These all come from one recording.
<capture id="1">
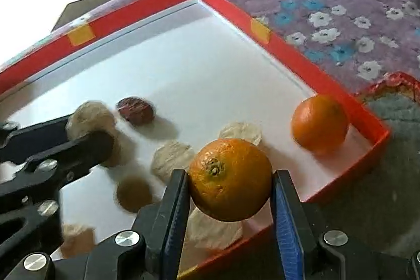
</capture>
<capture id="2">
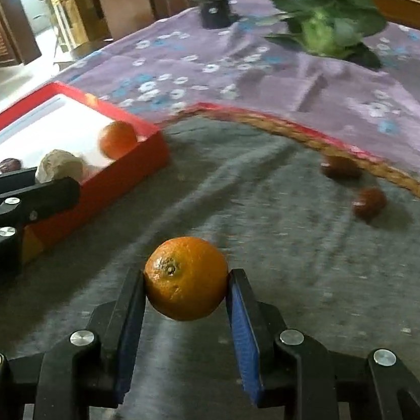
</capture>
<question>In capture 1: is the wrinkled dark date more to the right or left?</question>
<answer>Left</answer>
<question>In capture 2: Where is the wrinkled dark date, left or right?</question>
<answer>Right</answer>
